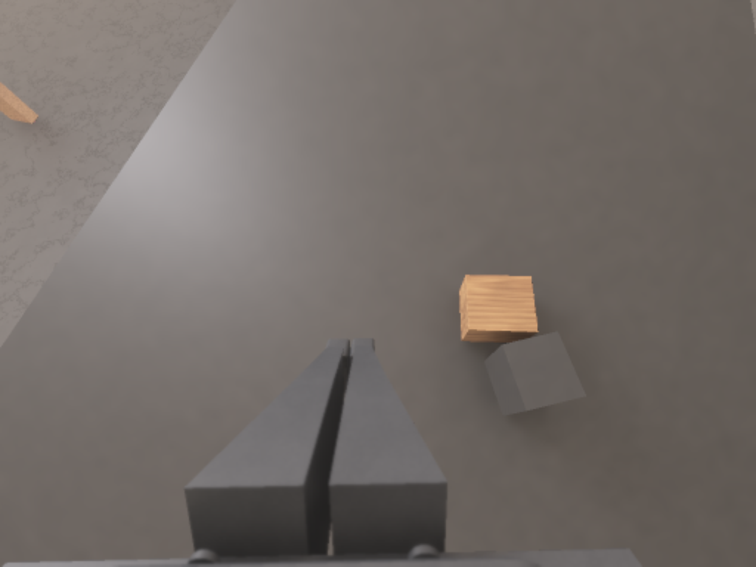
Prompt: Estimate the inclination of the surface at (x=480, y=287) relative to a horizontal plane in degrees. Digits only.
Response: 0

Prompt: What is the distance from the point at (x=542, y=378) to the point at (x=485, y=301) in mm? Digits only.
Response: 79

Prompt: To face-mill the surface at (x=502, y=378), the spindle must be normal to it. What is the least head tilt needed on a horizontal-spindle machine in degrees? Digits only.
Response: 0

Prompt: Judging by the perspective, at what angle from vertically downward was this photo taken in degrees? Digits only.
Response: 23

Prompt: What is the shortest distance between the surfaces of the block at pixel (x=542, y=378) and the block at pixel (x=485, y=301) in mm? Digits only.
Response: 7

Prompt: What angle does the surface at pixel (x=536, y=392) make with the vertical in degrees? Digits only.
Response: 90

